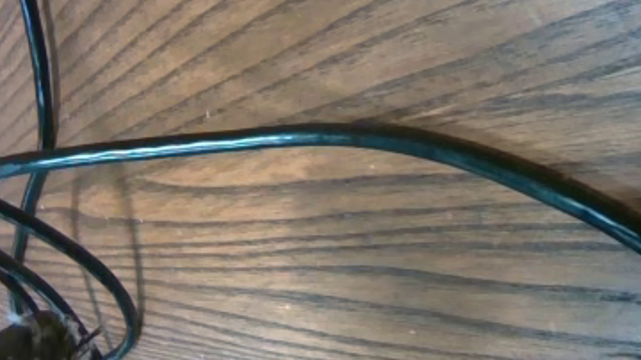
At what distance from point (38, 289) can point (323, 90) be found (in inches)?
8.42

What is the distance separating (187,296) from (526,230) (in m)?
0.126

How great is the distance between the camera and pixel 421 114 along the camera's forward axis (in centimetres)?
11.1

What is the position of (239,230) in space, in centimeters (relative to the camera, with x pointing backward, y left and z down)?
(-16.5, 2.2, 1.4)

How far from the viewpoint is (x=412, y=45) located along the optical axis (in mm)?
107

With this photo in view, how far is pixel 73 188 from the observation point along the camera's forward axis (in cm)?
22.7

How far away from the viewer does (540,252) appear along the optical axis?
10.4 cm

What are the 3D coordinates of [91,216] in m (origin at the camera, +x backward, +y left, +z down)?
(-0.225, 0.085, 0.013)

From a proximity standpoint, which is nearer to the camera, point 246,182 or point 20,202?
point 246,182

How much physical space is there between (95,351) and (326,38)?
20.4cm

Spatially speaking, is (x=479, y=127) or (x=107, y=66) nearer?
(x=479, y=127)

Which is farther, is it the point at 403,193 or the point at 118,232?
the point at 118,232

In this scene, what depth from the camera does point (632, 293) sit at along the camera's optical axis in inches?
3.74

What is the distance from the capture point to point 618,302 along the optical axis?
0.319ft

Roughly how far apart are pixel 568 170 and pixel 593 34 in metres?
0.023

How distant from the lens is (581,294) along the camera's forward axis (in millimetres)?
101

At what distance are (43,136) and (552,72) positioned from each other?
19.0 cm

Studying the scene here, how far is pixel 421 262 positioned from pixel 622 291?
0.134 feet

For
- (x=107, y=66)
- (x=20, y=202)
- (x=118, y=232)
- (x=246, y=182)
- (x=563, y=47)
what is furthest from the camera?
(x=20, y=202)

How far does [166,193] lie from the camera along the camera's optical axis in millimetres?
184

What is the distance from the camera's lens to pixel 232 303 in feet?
0.591

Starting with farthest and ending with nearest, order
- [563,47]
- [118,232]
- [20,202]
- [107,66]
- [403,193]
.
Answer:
[20,202], [118,232], [107,66], [403,193], [563,47]

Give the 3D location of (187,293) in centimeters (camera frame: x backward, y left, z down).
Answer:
(-19.6, 4.2, 3.6)
